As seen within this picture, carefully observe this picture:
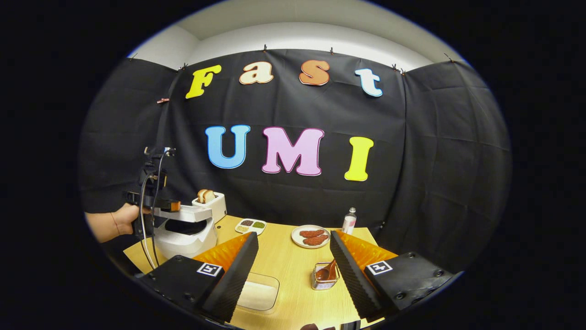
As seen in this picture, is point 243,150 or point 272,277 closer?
point 272,277

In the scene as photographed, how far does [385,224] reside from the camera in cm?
86.1

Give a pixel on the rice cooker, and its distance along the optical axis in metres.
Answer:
[185, 233], 0.356 metres

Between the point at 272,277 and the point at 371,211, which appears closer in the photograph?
the point at 272,277

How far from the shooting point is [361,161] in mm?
842

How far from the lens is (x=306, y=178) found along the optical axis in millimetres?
878

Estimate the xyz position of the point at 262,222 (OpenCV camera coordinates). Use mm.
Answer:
(-184, 362, 803)

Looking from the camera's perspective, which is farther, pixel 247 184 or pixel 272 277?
pixel 247 184

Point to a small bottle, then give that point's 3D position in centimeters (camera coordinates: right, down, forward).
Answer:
(349, 221), at (27.0, 29.1, 63.3)

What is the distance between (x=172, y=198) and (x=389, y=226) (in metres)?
1.624

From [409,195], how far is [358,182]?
383 millimetres

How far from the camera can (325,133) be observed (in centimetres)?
83.3

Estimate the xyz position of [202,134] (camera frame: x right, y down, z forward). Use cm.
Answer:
(-61.9, -25.5, 83.7)

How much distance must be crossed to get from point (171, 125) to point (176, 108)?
153 millimetres

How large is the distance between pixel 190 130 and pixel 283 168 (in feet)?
2.407

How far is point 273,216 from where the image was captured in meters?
0.924

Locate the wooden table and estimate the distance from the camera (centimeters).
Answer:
[293, 261], 48.9 centimeters

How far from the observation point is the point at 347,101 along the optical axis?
792mm

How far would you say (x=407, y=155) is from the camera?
77.7cm

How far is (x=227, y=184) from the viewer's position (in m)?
0.912

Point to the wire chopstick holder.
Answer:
[324,283]
